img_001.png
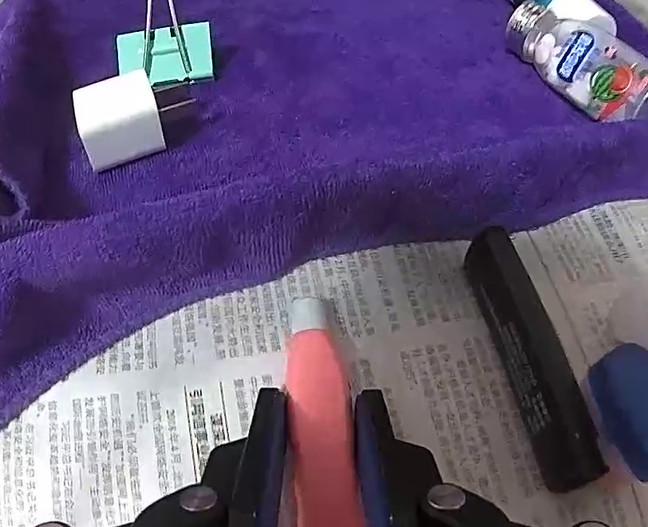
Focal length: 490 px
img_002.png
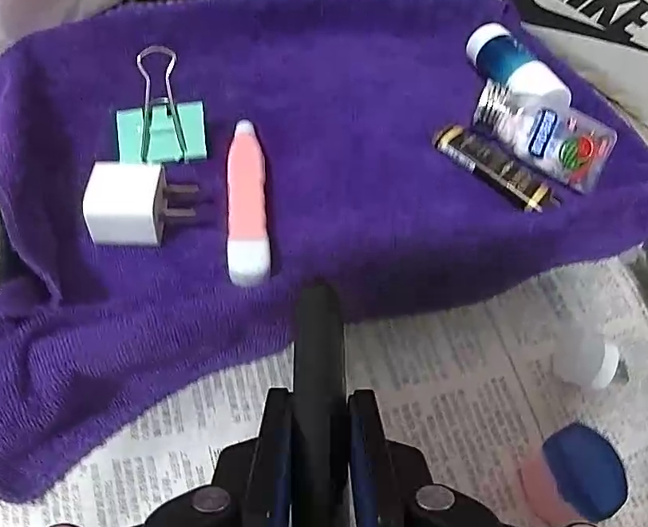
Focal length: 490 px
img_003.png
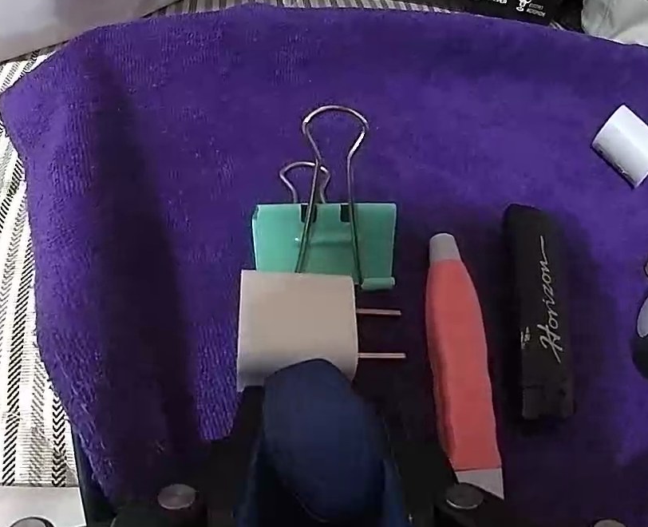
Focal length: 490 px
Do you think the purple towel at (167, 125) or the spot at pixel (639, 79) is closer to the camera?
The purple towel at (167, 125) is closer.
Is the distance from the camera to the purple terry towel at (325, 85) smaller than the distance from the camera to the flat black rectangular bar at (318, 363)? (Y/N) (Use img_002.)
N
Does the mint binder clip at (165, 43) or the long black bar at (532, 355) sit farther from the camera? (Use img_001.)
The mint binder clip is further away.
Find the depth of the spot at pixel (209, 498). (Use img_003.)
Approximately 7.6 centimetres.
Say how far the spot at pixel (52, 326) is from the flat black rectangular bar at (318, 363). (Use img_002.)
~8.1 centimetres
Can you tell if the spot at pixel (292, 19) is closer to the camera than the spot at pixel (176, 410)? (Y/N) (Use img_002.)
N
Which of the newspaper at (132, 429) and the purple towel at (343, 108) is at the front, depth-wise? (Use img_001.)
I'd say the newspaper.
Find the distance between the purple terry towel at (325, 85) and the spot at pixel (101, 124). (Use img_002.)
About 12.6 centimetres.
